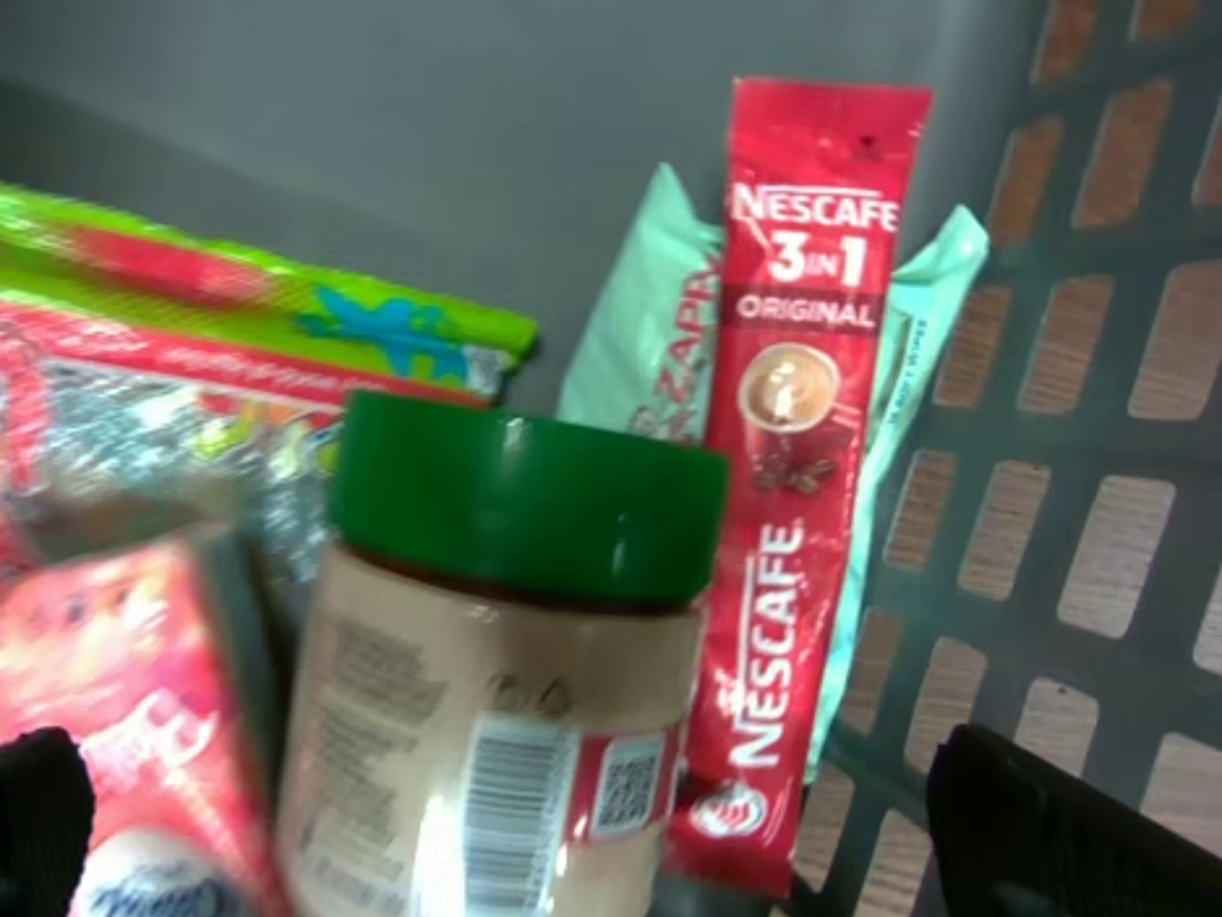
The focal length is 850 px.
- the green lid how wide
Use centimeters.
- roughly 2.4 cm
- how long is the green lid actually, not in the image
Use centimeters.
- roughly 6.1 cm
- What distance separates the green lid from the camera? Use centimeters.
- roughly 11.8 cm
